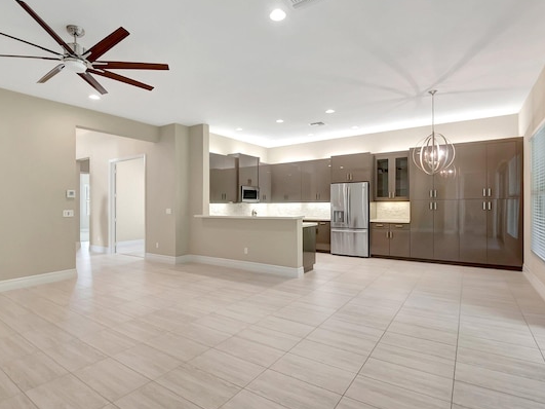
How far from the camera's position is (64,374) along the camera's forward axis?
215cm

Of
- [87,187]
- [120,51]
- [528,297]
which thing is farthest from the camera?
[87,187]

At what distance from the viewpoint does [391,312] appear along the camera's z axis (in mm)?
3432

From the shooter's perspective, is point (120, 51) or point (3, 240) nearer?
point (120, 51)

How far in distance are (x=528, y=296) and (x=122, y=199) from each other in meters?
9.09

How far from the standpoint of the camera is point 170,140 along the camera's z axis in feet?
20.9

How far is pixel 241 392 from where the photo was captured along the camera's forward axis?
1969 mm

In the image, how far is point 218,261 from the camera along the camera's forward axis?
20.2 feet

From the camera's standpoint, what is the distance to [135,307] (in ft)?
11.8

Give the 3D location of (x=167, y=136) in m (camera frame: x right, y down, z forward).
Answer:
(-2.32, -1.51, 6.43)

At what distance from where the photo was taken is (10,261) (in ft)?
14.3

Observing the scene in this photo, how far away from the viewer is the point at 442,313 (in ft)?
11.2

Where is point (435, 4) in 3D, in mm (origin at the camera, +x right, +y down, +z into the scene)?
(1430, -1751, 2601)

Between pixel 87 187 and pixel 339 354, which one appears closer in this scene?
pixel 339 354

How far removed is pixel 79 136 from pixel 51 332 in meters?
7.01

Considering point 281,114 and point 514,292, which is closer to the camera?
point 514,292

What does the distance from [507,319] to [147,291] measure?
454 cm

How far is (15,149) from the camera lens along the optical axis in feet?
14.6

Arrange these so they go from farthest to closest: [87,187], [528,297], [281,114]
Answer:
1. [87,187]
2. [281,114]
3. [528,297]

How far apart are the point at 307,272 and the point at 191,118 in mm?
3853

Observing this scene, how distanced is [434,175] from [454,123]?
4.22 ft

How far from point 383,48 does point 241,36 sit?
159cm

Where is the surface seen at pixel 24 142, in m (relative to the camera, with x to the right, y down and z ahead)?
(-3.91, -0.97, 4.53)
